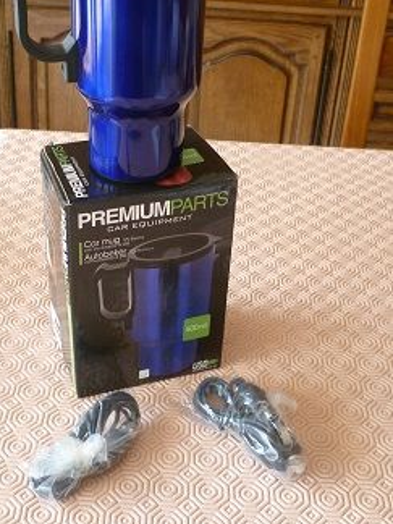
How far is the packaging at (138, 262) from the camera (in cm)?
57.8
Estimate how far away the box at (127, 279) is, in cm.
57.8
